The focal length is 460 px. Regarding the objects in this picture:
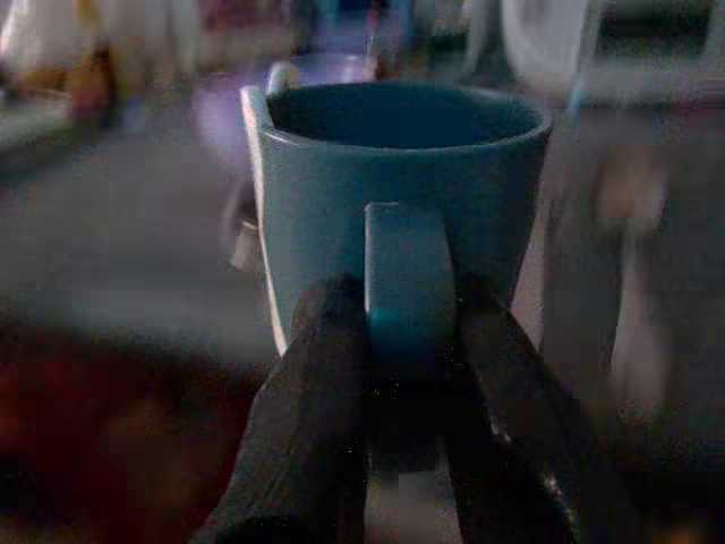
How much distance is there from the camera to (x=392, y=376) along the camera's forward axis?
0.076 meters

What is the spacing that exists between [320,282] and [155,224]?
310 millimetres

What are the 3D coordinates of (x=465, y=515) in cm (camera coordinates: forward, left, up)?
(7.1, -1.6, -3.9)

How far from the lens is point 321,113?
0.504 feet

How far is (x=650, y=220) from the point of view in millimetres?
303

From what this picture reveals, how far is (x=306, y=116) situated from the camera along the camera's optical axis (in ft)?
0.495

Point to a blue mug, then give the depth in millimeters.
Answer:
(395,180), 84 millimeters

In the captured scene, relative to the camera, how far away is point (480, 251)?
0.320 ft

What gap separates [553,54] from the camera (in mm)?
482

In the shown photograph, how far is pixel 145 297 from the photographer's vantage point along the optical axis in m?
0.281

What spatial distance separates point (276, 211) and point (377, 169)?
28mm

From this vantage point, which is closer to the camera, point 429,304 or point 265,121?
point 429,304

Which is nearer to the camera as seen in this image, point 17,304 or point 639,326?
point 639,326

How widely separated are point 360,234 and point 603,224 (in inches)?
10.54

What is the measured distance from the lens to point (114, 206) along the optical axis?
40.5 cm

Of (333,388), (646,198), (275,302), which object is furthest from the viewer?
(646,198)

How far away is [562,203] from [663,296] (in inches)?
4.43

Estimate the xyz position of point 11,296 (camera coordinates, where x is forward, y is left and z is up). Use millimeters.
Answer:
(299, 229, -20)
